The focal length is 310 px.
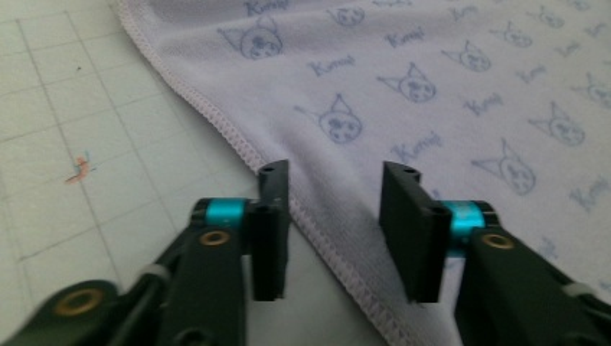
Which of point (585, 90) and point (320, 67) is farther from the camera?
point (585, 90)

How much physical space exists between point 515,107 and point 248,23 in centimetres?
14.6

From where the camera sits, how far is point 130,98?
13.0 centimetres

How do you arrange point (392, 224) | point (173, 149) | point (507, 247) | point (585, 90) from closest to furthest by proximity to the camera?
point (507, 247), point (392, 224), point (173, 149), point (585, 90)

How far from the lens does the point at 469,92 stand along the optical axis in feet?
0.544

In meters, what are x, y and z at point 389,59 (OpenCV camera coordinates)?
(0.045, -0.061, 0.168)

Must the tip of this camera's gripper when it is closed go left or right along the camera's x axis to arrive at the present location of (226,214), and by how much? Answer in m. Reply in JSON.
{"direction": "left", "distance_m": 0.028}

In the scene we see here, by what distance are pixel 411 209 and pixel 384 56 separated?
0.385 ft

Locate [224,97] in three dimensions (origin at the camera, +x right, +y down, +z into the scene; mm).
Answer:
(-32, -30, 123)

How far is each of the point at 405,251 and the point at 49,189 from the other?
114mm

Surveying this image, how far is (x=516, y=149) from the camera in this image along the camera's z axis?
14.4cm

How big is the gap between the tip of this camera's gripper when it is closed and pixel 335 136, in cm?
2.3

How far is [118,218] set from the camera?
10.2 centimetres

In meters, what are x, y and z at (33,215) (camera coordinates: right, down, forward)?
(-0.086, 0.013, 0.098)

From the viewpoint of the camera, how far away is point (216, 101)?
0.396 ft

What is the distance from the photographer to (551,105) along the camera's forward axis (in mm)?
172

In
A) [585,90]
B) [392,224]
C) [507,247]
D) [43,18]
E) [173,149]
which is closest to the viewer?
[507,247]

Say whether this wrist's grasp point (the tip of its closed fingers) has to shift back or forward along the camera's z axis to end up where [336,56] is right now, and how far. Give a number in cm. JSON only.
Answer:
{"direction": "forward", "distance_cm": 4.8}

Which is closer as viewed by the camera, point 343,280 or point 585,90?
point 343,280

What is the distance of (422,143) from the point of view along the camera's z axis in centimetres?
13.2

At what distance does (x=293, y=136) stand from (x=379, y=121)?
0.142 feet

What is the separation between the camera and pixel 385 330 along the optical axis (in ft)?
0.266

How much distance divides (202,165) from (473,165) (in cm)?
11.0

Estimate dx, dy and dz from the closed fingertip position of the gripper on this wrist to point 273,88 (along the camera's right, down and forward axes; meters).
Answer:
(-0.024, -0.044, 0.021)

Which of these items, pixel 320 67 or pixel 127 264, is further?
pixel 320 67

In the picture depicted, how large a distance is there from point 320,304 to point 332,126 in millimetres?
66

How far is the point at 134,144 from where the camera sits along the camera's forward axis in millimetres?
118
